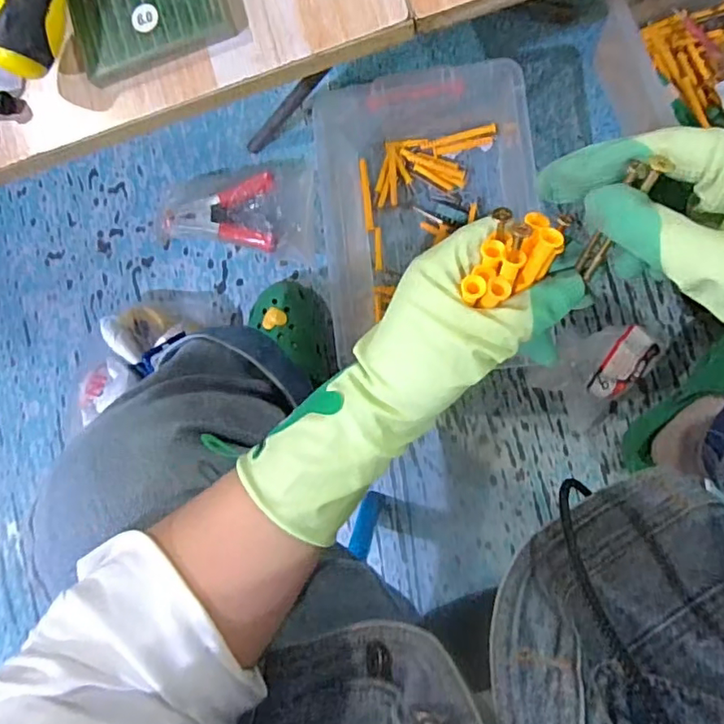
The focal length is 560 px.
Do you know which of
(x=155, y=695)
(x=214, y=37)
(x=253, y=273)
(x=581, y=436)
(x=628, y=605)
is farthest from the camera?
(x=253, y=273)

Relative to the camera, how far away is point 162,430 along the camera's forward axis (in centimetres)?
34.7

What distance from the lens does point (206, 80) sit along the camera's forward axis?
288mm

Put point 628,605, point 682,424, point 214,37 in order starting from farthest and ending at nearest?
point 682,424, point 628,605, point 214,37

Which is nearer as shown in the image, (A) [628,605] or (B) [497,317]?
(B) [497,317]

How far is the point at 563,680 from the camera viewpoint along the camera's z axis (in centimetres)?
21.6

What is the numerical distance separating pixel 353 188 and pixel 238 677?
1.933 ft

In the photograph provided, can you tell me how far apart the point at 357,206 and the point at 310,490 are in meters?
0.53

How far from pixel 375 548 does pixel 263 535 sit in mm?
522

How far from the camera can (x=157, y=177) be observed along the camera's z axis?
0.80 metres

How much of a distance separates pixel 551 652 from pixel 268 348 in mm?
416

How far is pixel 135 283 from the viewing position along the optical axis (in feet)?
2.69

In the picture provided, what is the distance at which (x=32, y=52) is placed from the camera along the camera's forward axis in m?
0.27

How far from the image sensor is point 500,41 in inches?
27.31

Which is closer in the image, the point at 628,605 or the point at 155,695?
the point at 155,695

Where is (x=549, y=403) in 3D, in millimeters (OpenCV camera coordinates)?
(240, 49, 720)

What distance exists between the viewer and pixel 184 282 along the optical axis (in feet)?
2.65

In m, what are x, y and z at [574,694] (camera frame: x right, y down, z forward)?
(0.075, 0.115, 0.210)

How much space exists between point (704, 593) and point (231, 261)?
25.88 inches

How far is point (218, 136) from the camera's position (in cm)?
78.0

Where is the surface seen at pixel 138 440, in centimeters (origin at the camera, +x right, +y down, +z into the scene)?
(-13.2, 4.4, 33.8)

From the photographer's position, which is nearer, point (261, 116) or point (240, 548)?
point (240, 548)

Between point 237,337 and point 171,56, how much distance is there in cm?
31.6
